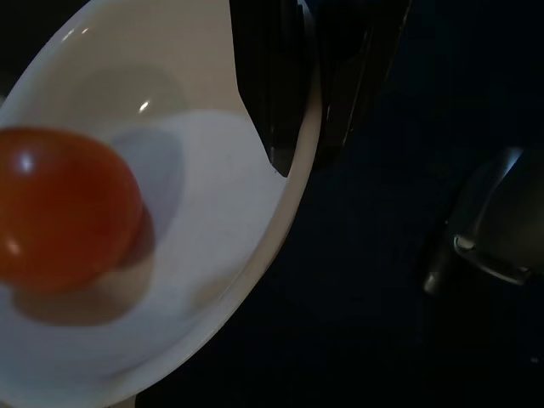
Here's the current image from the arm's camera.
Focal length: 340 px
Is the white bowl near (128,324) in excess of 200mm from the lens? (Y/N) N
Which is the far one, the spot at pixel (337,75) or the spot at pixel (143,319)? the spot at pixel (143,319)
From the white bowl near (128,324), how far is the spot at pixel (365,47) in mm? approx. 117mm
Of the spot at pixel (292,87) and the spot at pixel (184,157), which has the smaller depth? the spot at pixel (292,87)
